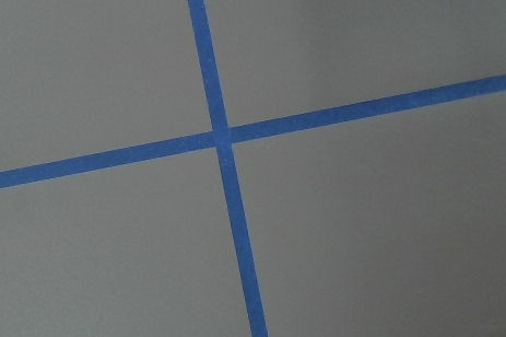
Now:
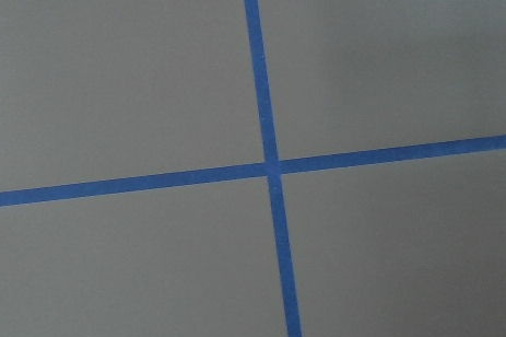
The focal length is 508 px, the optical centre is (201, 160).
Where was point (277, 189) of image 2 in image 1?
[228, 161]
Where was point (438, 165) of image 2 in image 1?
[414, 119]
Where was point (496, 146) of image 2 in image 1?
[482, 91]
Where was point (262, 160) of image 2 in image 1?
[210, 128]
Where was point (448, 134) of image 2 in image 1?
[425, 81]
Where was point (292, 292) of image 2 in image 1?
[252, 275]
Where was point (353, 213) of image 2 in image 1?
[317, 182]
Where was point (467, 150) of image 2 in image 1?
[447, 99]
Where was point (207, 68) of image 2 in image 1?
[137, 27]
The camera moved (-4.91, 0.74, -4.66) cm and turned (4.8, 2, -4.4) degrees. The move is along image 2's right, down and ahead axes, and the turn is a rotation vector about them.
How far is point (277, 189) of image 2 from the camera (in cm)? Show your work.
Same point in image 1: (228, 161)
Lens distortion: small
With the camera's turn undone = (228, 161) rotated by (-4.8, -2, 4.4) degrees = (209, 205)
Disparity in x = 209 - 277 = -68 px
Pixels from centre = 209 - 201 = 8 px
Depth = (focal length * move right - pixels from centre * move ahead) / disparity = (508 * (-4.91) - 8 * (-4.66)) / (-68) = (-2494.28 - (-37.28)) / (-68) = -2457 / (-68) = 36.1 cm
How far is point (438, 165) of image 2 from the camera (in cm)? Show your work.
Same point in image 1: (414, 119)
Lens distortion: small
With the camera's turn undone = (414, 119) rotated by (-4.8, -2, 4.4) degrees = (394, 177)
Disparity in x = 394 - 438 = -44 px
Pixels from centre = 394 - 201 = 193 px
Depth = (focal length * move right - pixels from centre * move ahead) / disparity = (508 * (-4.91) - 193 * (-4.66)) / (-44) = (-2494.28 - (-899.38)) / (-44) = -1594.9 / (-44) = 36.2 cm
